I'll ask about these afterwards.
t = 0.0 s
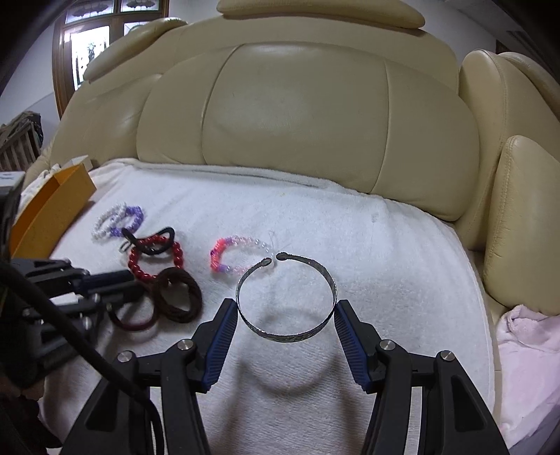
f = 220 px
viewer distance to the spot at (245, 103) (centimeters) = 26.3
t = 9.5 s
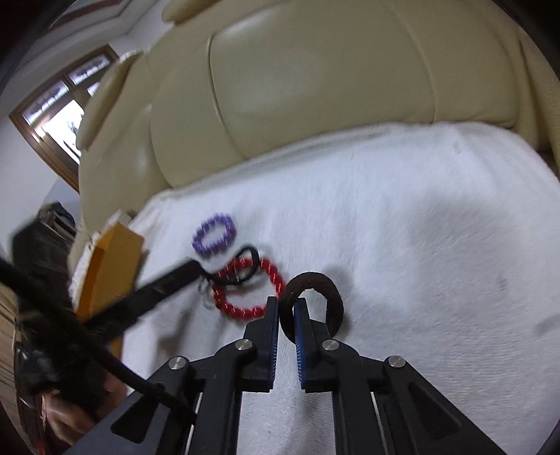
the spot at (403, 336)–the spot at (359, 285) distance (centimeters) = 4.4
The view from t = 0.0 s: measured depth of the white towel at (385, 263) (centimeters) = 19.0
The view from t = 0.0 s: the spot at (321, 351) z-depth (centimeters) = 13.2
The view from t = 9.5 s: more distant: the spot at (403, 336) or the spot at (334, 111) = spot at (334, 111)
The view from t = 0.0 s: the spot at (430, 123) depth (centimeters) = 23.3
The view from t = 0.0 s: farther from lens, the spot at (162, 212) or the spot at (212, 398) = spot at (162, 212)
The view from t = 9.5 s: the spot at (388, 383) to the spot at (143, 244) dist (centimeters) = 36.9
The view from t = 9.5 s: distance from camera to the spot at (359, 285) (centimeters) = 13.1
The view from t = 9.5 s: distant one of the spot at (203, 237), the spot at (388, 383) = spot at (203, 237)
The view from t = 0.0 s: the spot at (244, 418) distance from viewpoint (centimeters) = 10.1
